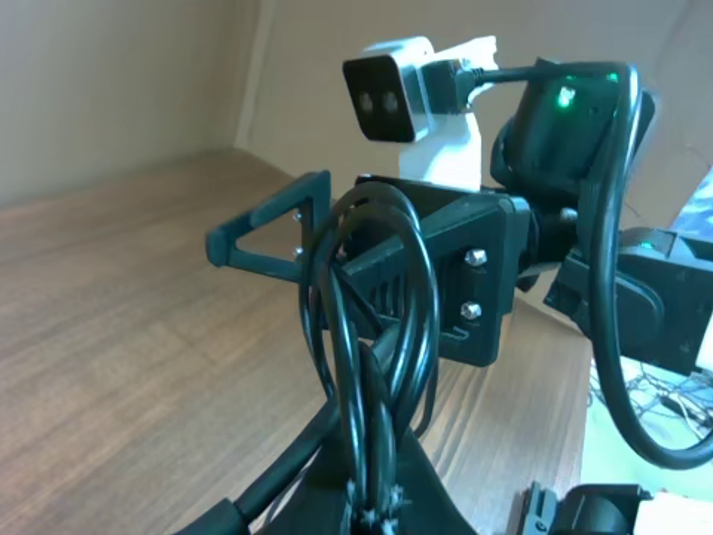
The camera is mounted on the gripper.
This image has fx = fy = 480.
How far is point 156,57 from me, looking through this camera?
748 millimeters.
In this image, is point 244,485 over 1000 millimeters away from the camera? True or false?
False.
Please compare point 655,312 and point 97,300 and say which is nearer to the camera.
Point 655,312.
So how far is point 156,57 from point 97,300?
404 millimeters.
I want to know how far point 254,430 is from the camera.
485 millimeters.
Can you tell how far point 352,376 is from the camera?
89 millimeters.
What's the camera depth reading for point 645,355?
242 millimeters.
